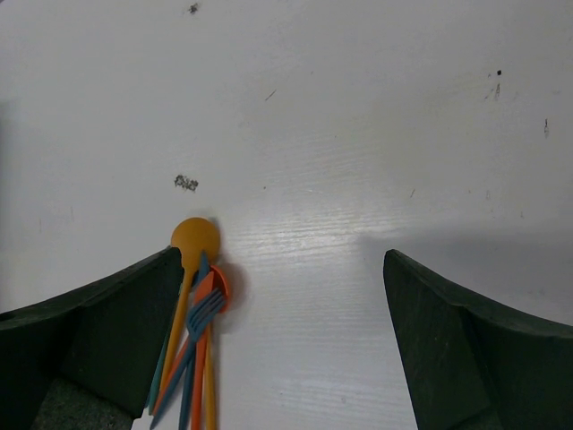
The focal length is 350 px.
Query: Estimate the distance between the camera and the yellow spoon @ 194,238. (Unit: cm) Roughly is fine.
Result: 30
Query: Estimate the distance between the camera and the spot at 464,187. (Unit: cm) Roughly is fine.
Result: 23
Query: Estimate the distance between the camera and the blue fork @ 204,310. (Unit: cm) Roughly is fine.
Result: 29
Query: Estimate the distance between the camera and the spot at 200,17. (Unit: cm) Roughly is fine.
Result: 33
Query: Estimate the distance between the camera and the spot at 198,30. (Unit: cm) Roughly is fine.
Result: 33
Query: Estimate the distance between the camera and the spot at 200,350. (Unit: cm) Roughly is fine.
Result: 30
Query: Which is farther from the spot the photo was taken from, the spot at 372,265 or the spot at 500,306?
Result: spot at 372,265
